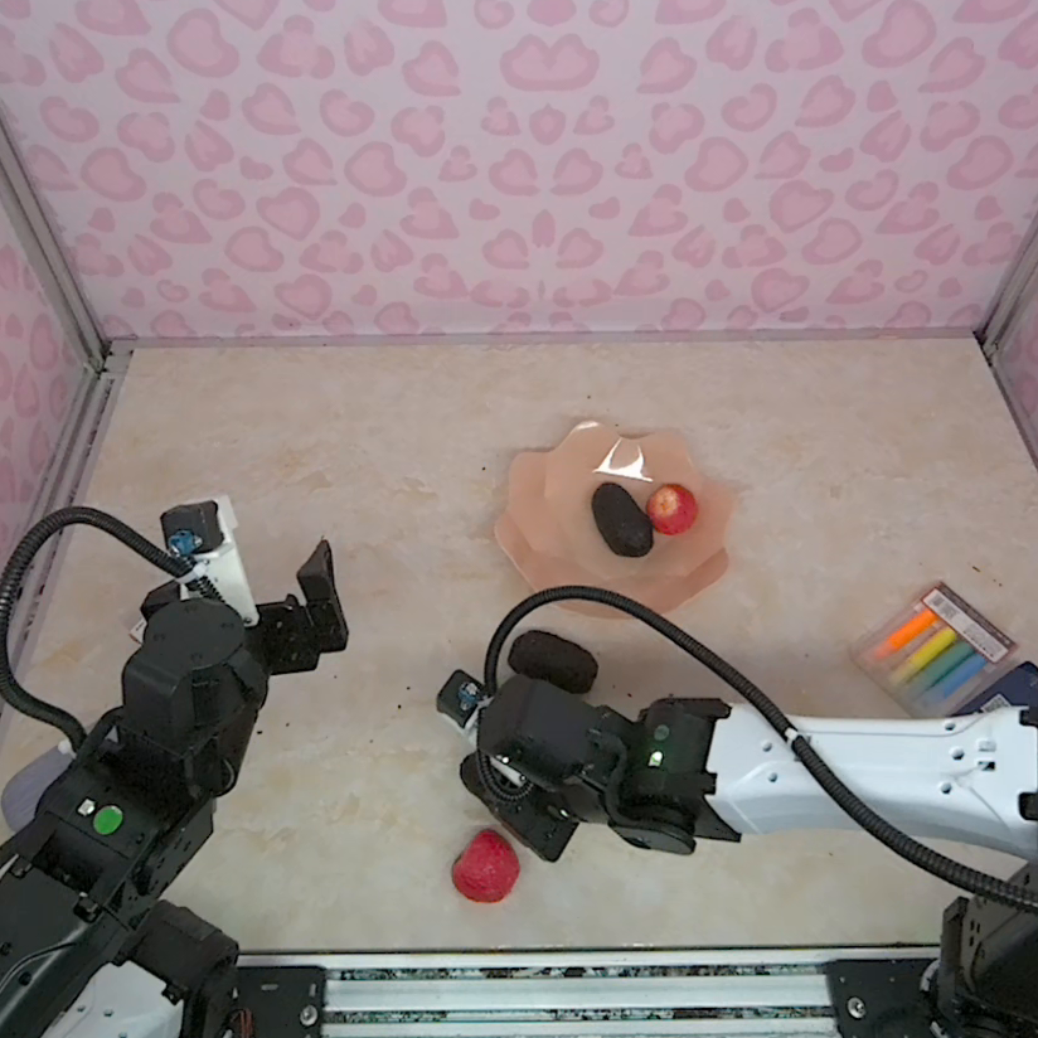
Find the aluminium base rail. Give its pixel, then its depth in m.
(766, 1019), 0.760 m
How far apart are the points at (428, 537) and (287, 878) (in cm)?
36.8
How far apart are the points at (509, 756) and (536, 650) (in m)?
0.299
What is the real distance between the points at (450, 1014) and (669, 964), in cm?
18.4
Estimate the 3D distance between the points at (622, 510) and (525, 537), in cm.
11.2
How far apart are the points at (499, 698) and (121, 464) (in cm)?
66.3
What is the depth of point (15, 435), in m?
1.106
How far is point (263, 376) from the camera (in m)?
1.208
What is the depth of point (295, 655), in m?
0.669
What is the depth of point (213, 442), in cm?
113.6
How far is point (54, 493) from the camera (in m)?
1.146
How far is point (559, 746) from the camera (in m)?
0.604
